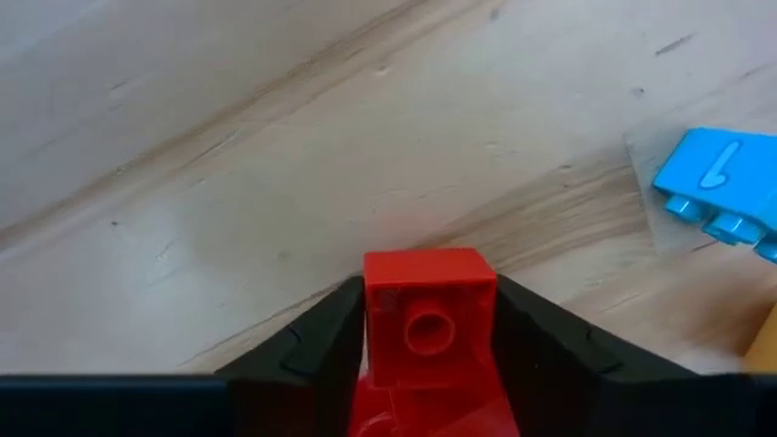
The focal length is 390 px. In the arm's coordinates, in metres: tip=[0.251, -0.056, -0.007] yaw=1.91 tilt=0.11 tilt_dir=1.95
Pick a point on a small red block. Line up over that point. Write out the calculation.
Small red block: pixel (427, 318)
Where the gripper would land: (428, 290)
Error right in the picture ≈ -0.003 m
Error up in the picture ≈ 0.002 m
Picture right, in the arm's axes = (cos(yaw), sin(yaw)) = (cos(1.91), sin(1.91)) = (-0.333, 0.943)
Picture up, in the arm's axes = (-sin(yaw), cos(yaw)) = (-0.943, -0.333)
Move = error right × picture right + error up × picture up = -0.003 × (-0.333, 0.943) + 0.002 × (-0.943, -0.333) = (-0.001, -0.003) m
Goal = tip + move = (0.251, -0.056) + (-0.001, -0.003) = (0.250, -0.059) m
Distance to move = √((-0.001)² + (-0.003)²) = 0.003 m
Already lined up (within 0.02 m)? 0.003 < 0.02, so yes
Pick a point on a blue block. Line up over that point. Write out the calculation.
Blue block: pixel (716, 182)
Where the gripper would land: (428, 290)
Error right in the picture ≈ 0.069 m
Error up in the picture ≈ 0.031 m
Picture right, in the arm's axes = (cos(yaw), sin(yaw)) = (cos(1.91), sin(1.91)) = (-0.333, 0.943)
Picture up, in the arm's axes = (-sin(yaw), cos(yaw)) = (-0.943, -0.333)
Move = error right × picture right + error up × picture up = 0.069 × (-0.333, 0.943) + 0.031 × (-0.943, -0.333) = (-0.052, 0.055) m
Goal = tip + move = (0.251, -0.056) + (-0.052, 0.055) = (0.199, -0.001) m
Distance to move = √((-0.052)² + 0.055²) = 0.076 m
Already lined up (within 0.02 m)? 0.076 ≥ 0.02, so no
